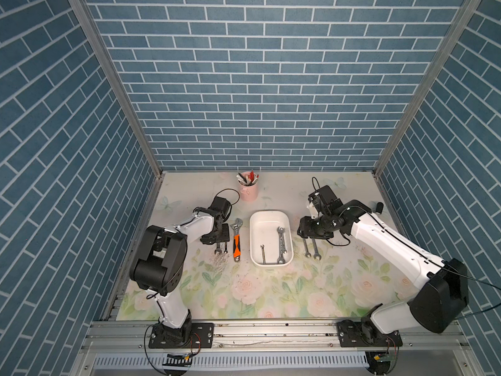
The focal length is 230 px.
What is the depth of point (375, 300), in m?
0.830
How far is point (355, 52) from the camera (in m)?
0.822
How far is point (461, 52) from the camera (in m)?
0.757
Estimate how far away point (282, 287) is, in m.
0.855
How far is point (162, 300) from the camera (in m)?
0.536
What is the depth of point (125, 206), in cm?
97.5
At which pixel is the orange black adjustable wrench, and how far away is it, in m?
(238, 222), 1.019 m
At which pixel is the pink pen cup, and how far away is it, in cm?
(246, 193), 104.0 cm
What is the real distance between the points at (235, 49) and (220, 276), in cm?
82.9
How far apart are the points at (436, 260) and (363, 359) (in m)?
0.467
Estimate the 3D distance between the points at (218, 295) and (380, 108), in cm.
100.8
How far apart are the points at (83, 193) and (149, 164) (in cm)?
47.7
